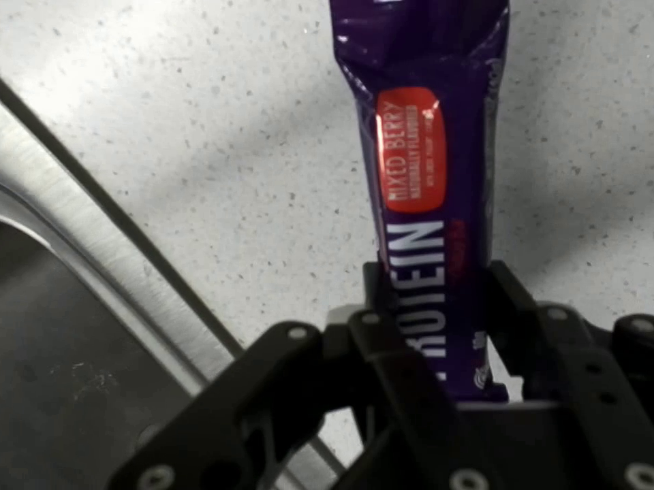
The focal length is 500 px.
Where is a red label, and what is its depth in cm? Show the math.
Location: (411, 133)
Edges: (408, 87), (414, 212)
Apparent span = sqrt((414 - 408)^2 + (212 - 87)^2) = 125 px
True span ≈ 3.4 cm
Depth = focal length * true span / apparent span = 500 * 3.4 / 125 = 13.6 cm
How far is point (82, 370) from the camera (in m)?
0.454
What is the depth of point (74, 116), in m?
0.221
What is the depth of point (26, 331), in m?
0.439
